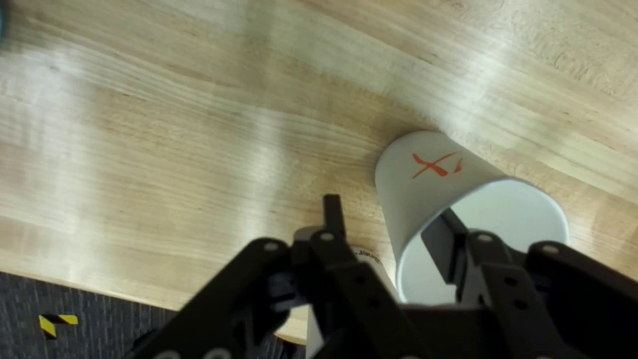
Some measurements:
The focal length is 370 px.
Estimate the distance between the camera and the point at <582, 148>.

23.7cm.

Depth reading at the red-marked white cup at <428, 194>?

15.3cm.

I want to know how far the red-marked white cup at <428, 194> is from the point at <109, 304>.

171.0cm.

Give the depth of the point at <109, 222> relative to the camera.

23.6cm.

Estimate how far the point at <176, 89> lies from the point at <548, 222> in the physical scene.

19.3cm.

